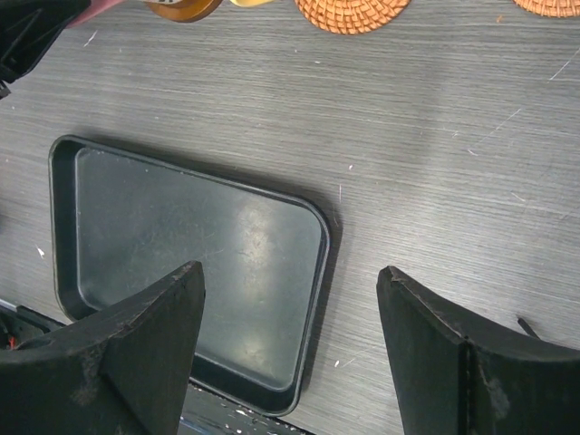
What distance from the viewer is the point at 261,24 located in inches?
13.32

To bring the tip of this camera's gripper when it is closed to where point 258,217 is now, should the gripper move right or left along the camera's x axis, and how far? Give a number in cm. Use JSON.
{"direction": "left", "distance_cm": 3.0}

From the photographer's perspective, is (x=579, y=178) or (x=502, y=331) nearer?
(x=502, y=331)

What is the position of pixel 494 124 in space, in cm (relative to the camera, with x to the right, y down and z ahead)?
(15.1, -6.8, 28.5)

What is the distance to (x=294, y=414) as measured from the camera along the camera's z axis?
42.4cm

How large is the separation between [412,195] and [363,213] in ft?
0.146

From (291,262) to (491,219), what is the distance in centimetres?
18.0

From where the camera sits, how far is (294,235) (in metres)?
0.372

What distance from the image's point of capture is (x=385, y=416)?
37.9cm

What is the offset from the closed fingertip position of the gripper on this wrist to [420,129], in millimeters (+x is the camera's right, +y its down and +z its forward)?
(103, -89, 157)

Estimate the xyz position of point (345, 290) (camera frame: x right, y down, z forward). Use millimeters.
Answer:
(52, 68, 365)

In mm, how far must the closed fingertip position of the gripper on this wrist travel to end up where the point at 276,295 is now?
255

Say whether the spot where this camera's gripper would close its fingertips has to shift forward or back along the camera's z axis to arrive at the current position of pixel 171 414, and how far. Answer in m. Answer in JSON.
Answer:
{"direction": "back", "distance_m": 0.038}

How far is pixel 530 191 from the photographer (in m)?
0.285

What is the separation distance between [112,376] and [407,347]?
7.4 cm

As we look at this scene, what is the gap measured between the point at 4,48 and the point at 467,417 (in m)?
0.345

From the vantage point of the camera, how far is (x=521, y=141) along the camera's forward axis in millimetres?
280

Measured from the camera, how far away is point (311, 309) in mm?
370

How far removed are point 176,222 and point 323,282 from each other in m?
0.174

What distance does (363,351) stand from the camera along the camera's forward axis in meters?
0.372

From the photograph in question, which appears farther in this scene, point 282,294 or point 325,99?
point 282,294

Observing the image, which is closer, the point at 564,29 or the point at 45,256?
the point at 564,29

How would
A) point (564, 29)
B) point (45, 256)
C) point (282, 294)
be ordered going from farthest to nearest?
1. point (45, 256)
2. point (282, 294)
3. point (564, 29)

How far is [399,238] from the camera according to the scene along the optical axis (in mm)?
333

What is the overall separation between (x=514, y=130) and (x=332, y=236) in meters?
0.167

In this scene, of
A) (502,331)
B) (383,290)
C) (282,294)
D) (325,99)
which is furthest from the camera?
(282,294)

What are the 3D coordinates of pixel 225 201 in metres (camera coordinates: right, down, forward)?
(-0.065, -0.016, 0.395)
